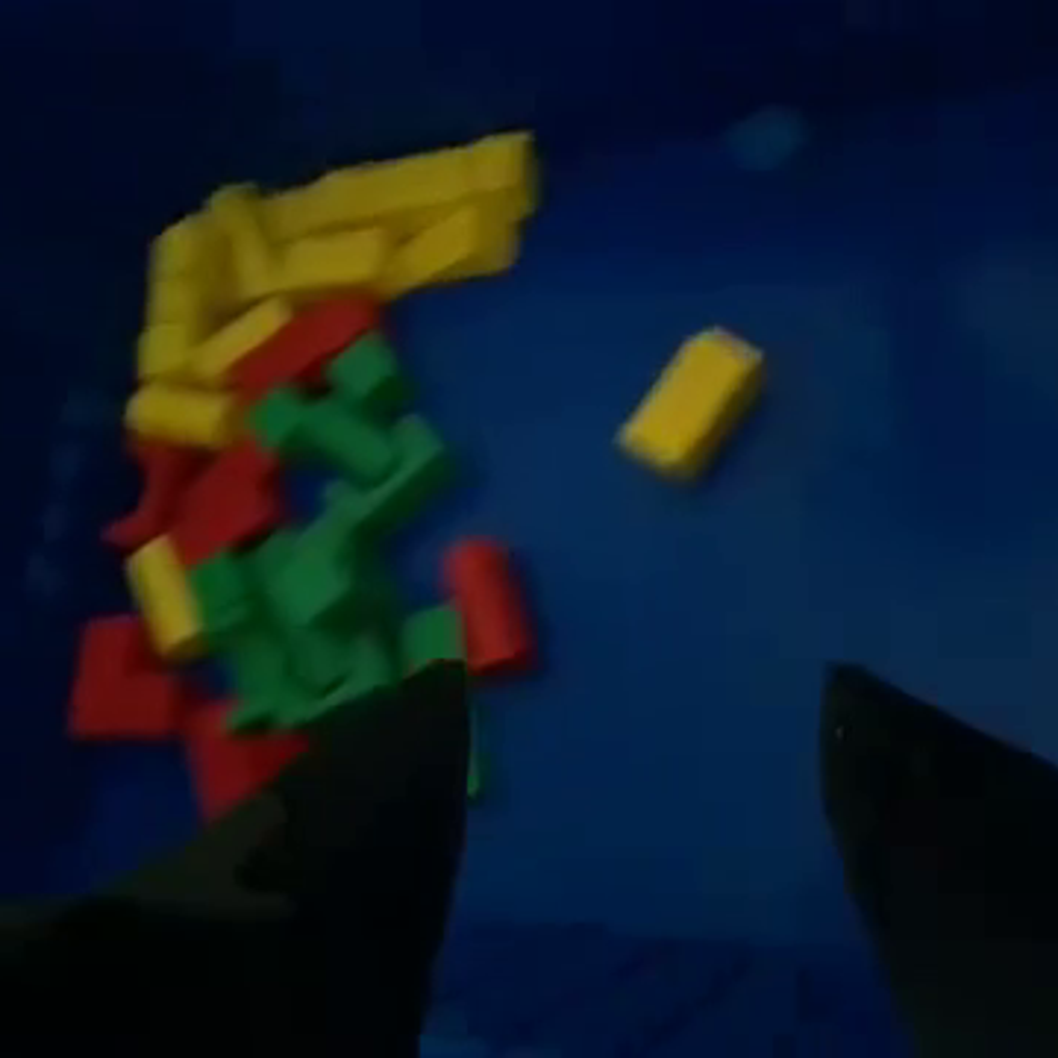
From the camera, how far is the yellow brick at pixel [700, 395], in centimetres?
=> ~43.0 cm
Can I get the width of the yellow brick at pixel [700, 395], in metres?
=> ~0.038 m
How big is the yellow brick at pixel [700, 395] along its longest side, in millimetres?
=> ~69 mm
